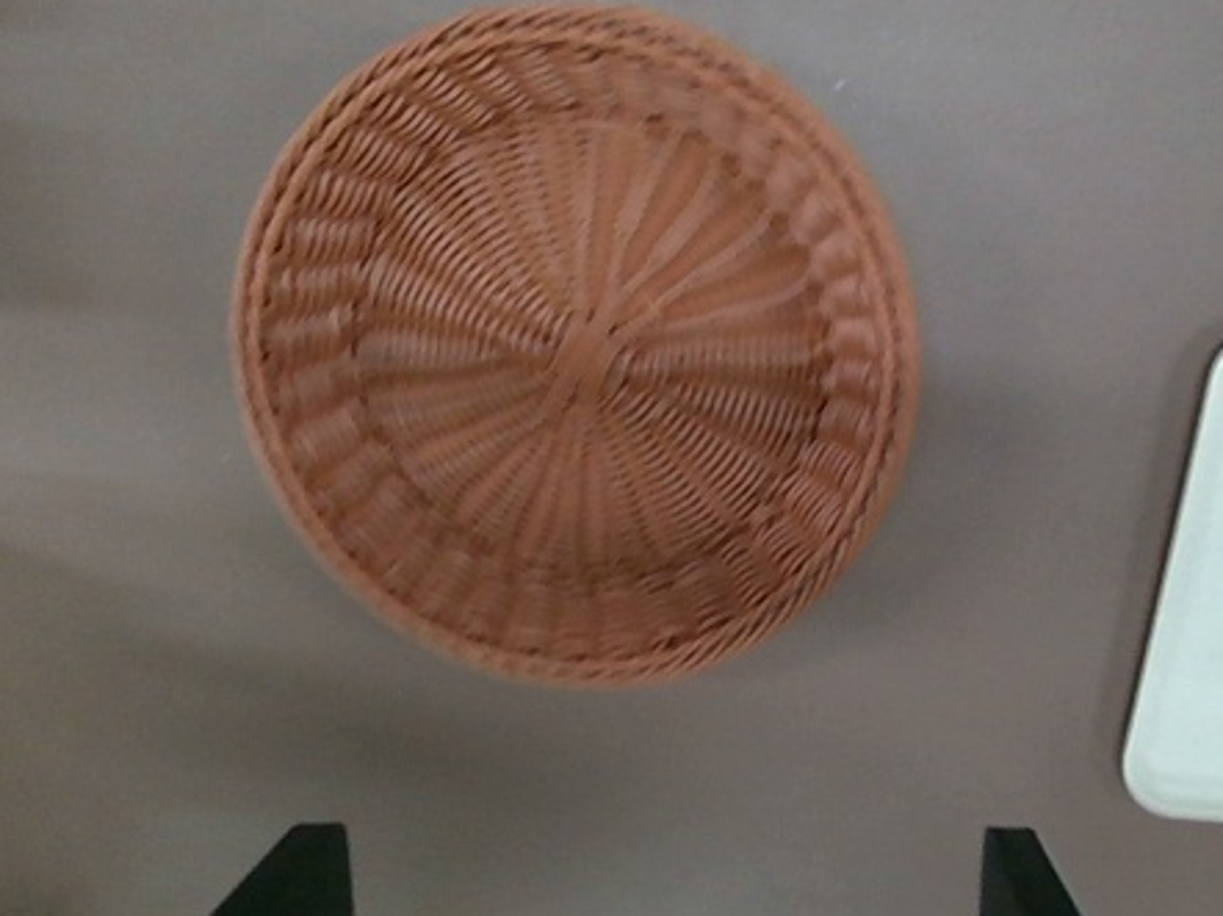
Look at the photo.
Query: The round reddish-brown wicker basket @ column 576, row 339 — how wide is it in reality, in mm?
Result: approximately 288 millimeters
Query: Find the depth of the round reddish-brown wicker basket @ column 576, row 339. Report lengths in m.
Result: approximately 0.491 meters
